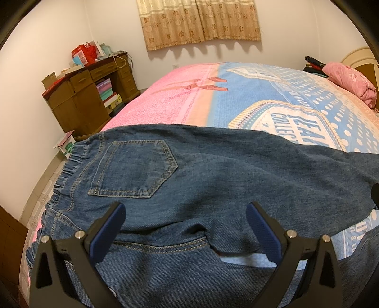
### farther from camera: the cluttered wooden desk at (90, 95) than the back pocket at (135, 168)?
Yes.

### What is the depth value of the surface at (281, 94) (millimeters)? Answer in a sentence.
The camera is separated from the surface at (281, 94) by 425 millimeters.

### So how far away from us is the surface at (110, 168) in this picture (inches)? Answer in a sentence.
The distance between the lens and the surface at (110, 168) is 9.0 inches.

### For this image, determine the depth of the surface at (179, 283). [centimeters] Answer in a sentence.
The estimated depth of the surface at (179, 283) from the camera is 10.7 centimeters.

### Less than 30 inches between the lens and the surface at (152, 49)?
No.

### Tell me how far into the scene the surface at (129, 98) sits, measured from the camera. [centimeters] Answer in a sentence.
The distance from the camera to the surface at (129, 98) is 181.7 centimeters.

